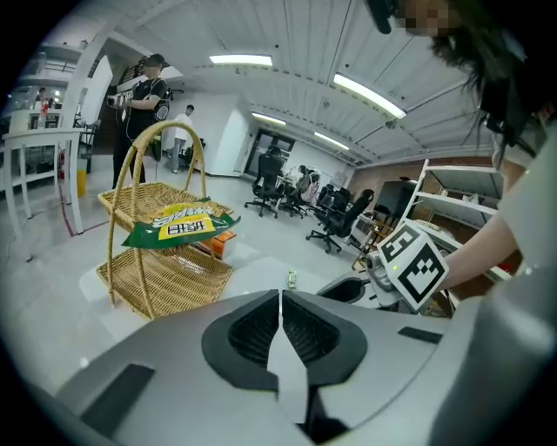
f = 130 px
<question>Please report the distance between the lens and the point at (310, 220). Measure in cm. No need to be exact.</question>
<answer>339 cm</answer>
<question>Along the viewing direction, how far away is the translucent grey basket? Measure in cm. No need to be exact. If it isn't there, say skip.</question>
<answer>skip</answer>
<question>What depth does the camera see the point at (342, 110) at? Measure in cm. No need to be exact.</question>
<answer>233 cm</answer>
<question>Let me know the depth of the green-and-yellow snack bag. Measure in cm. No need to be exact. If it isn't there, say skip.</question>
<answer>13 cm</answer>
